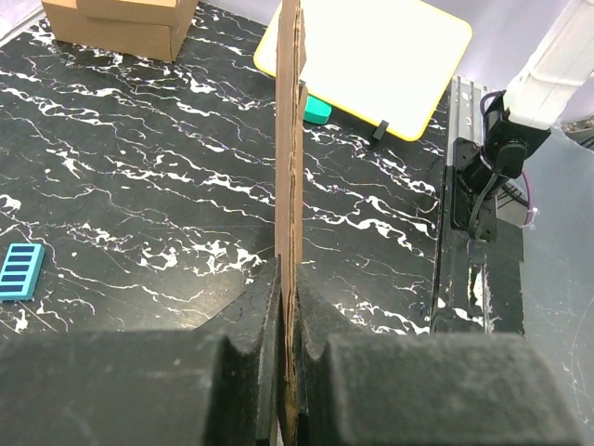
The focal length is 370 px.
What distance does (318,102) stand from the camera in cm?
58.3

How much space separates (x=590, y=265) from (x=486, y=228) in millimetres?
177

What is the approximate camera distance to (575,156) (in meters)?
0.691

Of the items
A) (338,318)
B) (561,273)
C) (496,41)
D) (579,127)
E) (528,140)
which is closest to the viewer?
(338,318)

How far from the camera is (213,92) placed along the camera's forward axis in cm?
57.9

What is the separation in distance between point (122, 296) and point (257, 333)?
35.3cm

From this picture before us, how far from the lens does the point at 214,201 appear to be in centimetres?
47.1

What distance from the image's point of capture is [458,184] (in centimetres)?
57.2

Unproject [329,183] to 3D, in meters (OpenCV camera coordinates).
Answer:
(0.057, -0.061, 0.527)

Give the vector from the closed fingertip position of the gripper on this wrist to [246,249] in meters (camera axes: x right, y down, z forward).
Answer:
(-0.051, 0.010, 0.294)

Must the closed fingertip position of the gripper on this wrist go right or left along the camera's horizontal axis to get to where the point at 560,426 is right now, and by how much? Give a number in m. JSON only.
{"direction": "right", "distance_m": 0.024}

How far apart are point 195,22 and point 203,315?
55.5cm

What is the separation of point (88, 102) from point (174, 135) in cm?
13.3

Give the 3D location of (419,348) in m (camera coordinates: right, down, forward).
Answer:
(0.012, 0.011, 0.033)

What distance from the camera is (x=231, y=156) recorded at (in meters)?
0.516

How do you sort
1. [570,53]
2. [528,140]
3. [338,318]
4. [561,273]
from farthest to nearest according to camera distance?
[561,273] → [528,140] → [570,53] → [338,318]

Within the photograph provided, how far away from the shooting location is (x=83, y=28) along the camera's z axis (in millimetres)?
550

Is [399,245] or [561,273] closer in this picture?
[399,245]

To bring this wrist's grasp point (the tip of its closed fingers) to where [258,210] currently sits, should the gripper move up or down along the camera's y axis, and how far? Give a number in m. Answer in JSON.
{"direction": "up", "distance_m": 0.038}

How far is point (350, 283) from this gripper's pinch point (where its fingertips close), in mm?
312

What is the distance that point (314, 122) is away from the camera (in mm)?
585

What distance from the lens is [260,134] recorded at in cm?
54.9

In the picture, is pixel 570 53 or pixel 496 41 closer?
pixel 570 53

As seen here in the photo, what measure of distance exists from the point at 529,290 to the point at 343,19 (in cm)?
49.1

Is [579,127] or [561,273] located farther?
[579,127]

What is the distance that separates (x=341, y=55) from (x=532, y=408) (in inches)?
24.51

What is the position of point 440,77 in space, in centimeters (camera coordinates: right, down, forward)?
(23.6, -23.2, 56.7)
